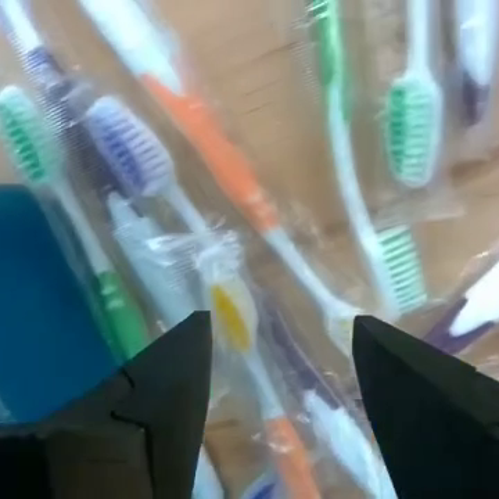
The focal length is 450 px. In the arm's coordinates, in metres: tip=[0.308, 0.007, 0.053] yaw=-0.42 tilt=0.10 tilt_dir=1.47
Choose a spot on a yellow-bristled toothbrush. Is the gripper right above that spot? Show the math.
Yellow-bristled toothbrush: pixel (232, 318)
Where the gripper would land: (277, 277)
Gap right in the image: about -0.015 m
Gap up in the image: about -0.015 m
Image right, in the arm's axes = (cos(yaw), sin(yaw)) = (cos(-0.42), sin(-0.42)) = (0.913, -0.408)
Image up, in the arm's axes = (-sin(yaw), cos(yaw)) = (0.408, 0.913)
Move = gap right * image right + gap up * image up = -0.015 * (0.913, -0.408) + (-0.015) * (0.408, 0.913) = (-0.020, -0.008) m
Target = tip + move = (0.308, 0.007) + (-0.020, -0.008) = (0.288, -0.001) m
Length of the move = sqrt((-0.020)^2 + (-0.008)^2) = 0.022 m
Lined up (within 0.02 m)? 0.022 >= 0.02, so no
